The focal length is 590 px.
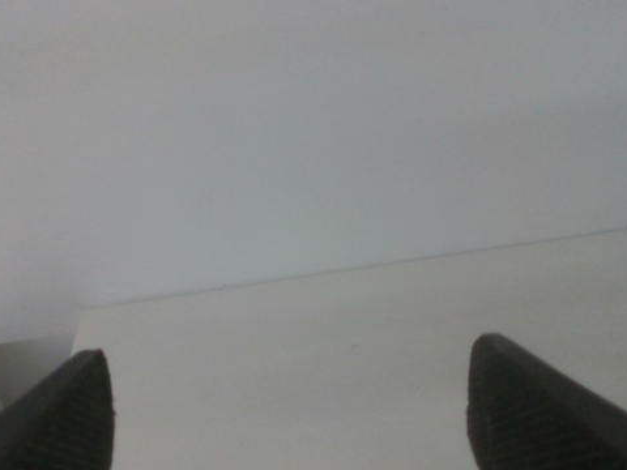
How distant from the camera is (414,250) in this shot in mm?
696

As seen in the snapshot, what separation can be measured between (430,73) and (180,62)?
0.239 metres

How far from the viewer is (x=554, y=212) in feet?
2.297

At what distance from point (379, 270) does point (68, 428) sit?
23.93 inches

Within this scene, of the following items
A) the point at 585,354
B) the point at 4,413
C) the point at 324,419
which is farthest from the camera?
the point at 585,354

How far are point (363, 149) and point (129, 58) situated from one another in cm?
24.5

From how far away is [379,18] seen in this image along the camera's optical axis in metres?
0.547

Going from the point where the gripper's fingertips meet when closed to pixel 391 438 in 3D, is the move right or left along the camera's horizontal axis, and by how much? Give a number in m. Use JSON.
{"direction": "right", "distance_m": 0.068}

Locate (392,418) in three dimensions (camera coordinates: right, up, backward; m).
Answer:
(0.069, -0.160, -0.523)

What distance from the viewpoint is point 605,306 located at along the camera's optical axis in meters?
0.633

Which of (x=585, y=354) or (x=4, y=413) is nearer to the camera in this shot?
(x=4, y=413)

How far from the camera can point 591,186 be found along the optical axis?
27.05 inches

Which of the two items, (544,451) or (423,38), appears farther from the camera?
(423,38)

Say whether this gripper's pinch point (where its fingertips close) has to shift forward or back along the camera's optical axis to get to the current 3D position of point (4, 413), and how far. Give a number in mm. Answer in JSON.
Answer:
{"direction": "back", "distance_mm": 30}

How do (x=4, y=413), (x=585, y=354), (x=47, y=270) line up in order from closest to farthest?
(x=4, y=413) < (x=585, y=354) < (x=47, y=270)

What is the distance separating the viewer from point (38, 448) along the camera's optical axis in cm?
8.4

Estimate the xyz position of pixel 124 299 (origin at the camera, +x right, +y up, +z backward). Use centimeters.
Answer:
(-21.8, -7.5, -67.3)

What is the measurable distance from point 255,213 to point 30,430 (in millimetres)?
553

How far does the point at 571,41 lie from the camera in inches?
23.11

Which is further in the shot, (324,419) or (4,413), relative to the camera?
(324,419)

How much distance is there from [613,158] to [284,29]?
0.392 meters

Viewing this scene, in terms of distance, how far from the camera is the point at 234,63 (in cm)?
54.9

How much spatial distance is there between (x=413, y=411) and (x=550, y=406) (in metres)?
0.459

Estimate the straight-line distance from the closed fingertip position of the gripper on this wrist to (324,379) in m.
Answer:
0.458

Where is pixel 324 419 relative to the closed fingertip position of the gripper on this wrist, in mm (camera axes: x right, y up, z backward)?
(13, -133, -408)

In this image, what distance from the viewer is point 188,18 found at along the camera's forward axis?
1.718 ft

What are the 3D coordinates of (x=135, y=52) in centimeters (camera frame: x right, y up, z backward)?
(-16.2, 16.6, -53.2)
